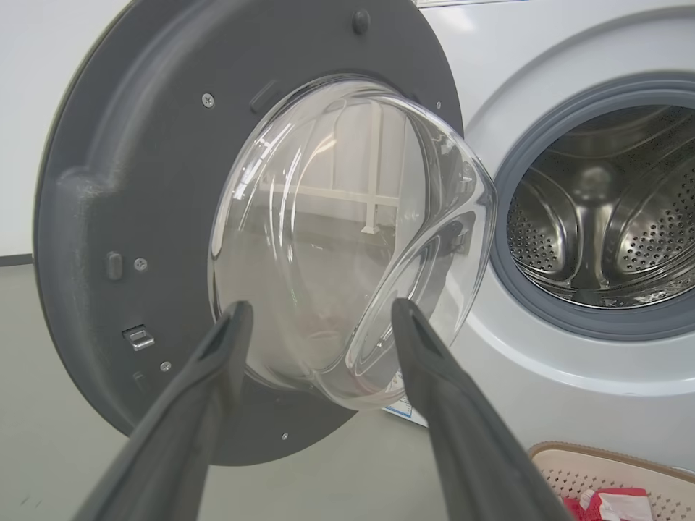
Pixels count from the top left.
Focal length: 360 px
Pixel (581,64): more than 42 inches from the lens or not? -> No.
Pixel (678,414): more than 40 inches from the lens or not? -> No.
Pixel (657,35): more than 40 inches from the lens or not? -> No.
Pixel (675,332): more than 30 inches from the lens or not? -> No.
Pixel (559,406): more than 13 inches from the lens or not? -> Yes.
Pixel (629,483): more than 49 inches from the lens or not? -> No.
